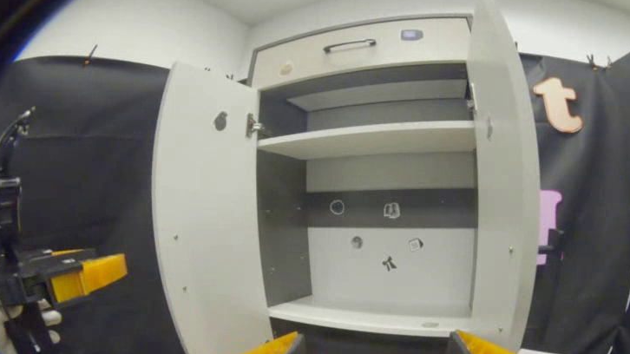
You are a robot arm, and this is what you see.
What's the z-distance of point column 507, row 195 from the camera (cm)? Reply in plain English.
The image puts point column 507, row 195 at a depth of 24cm.
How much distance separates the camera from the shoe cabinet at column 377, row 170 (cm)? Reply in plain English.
Relative to the camera, the shoe cabinet at column 377, row 170 sits at a depth of 85cm.
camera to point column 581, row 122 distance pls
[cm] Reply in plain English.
The distance from the camera to point column 581, row 122 is 70cm.
